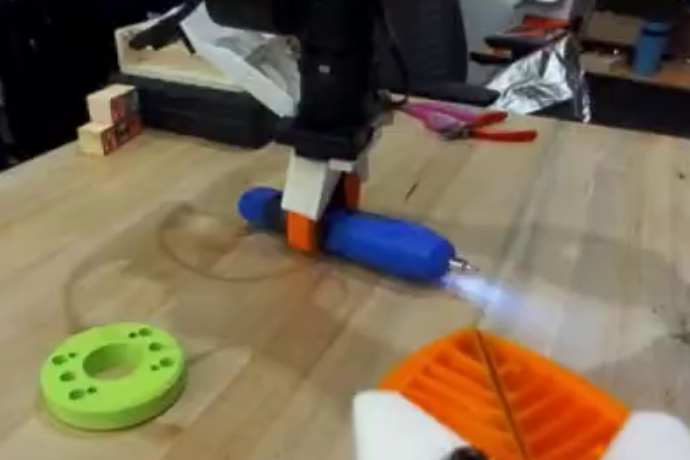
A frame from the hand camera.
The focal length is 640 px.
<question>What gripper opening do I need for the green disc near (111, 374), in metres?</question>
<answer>0.087 metres</answer>
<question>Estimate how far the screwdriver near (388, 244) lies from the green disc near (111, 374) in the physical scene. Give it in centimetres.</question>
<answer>24.0 centimetres</answer>
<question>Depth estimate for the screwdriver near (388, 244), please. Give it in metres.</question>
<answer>0.526 metres</answer>
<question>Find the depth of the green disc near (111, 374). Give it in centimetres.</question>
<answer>42.1 centimetres</answer>
